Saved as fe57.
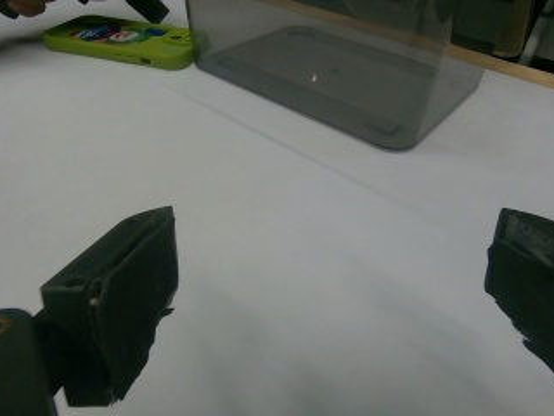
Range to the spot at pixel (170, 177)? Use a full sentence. The estimated depth of the spot at pixel (170, 177) from the camera is 23.7 cm.
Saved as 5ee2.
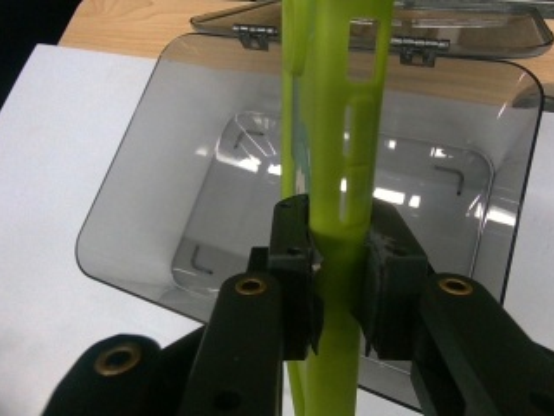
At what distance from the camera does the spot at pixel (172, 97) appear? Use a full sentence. The range from the camera to the spot at pixel (172, 97) is 27.5 cm.
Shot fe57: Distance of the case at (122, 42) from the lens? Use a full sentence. Relative to the camera, the case at (122, 42) sits at a depth of 36.8 cm.
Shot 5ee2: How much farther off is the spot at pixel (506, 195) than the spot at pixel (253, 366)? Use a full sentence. Measured from the camera, the spot at pixel (506, 195) sits behind the spot at pixel (253, 366) by 15.4 cm.
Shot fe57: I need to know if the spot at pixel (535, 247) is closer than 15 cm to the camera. Yes
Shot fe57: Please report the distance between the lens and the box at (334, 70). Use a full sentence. The distance between the lens and the box at (334, 70) is 25.1 cm.
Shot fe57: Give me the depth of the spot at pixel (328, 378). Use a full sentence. Measured from the camera, the spot at pixel (328, 378) is 14.9 cm away.
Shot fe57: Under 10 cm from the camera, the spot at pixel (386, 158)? No
